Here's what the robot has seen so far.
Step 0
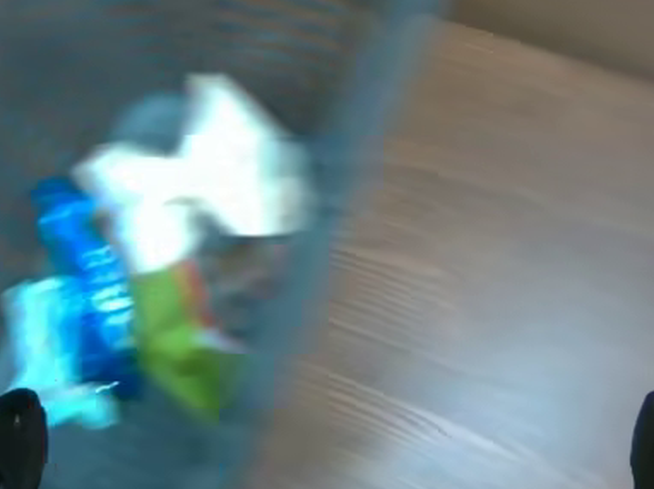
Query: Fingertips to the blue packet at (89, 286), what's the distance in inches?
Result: 15.8 in
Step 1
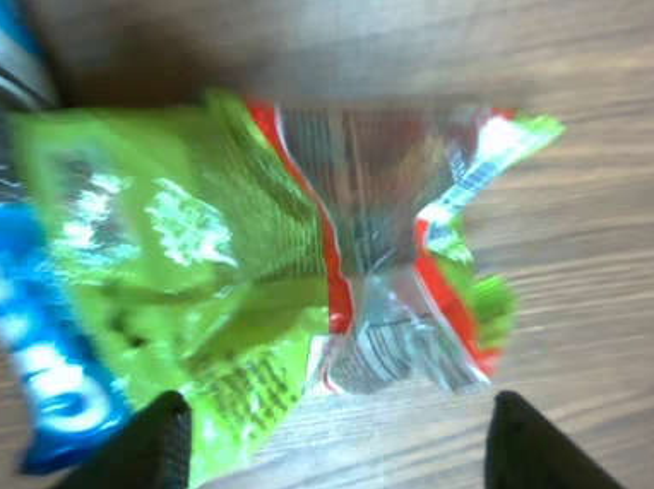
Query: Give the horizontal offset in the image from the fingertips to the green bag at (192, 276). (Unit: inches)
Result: 1.7 in left
